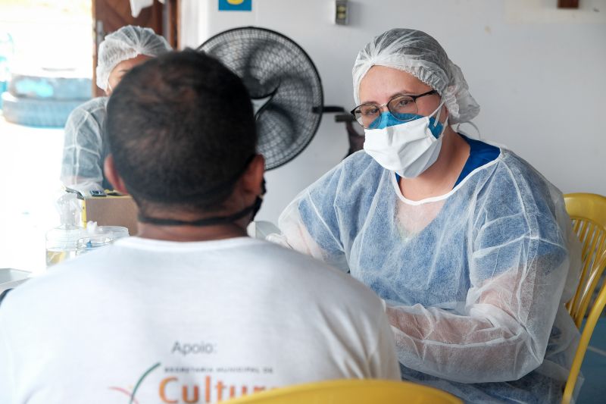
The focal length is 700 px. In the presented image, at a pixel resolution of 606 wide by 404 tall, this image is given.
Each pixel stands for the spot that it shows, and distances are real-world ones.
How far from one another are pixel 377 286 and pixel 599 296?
0.49 meters

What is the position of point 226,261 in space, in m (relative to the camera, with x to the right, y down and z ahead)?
(-0.09, 0.07, 0.81)

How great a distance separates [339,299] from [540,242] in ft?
2.48

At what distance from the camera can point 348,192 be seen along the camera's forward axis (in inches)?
71.9

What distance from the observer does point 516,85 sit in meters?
3.25

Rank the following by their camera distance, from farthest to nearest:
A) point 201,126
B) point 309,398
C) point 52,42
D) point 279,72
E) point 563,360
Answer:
1. point 52,42
2. point 279,72
3. point 563,360
4. point 201,126
5. point 309,398

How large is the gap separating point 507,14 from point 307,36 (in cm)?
91

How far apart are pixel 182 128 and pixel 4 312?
1.00ft

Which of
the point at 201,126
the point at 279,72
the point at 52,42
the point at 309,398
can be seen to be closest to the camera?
the point at 309,398

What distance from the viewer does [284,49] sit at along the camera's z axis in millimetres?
2854

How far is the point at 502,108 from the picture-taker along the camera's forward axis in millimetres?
3268

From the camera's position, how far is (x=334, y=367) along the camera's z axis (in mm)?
817

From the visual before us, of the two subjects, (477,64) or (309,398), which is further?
(477,64)

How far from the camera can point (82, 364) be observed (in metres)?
0.78

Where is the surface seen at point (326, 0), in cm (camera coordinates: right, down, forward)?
(11, -90, 315)

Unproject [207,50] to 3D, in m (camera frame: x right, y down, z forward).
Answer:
(-0.38, -0.60, 2.80)

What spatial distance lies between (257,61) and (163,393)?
2.20m

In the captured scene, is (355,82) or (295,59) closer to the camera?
(355,82)

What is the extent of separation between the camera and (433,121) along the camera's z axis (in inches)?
66.5

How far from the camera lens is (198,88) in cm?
78

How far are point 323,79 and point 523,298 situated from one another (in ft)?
6.56

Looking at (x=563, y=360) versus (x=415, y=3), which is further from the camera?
(x=415, y=3)

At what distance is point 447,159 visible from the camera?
171cm
